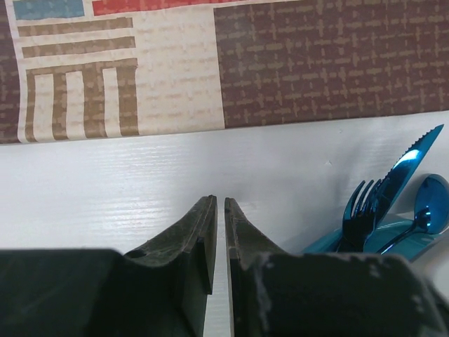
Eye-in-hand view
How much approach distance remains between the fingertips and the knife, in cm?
4.4 centimeters.
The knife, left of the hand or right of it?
Right.
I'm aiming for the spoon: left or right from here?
Right.
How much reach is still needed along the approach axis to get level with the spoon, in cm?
2.8 centimeters.
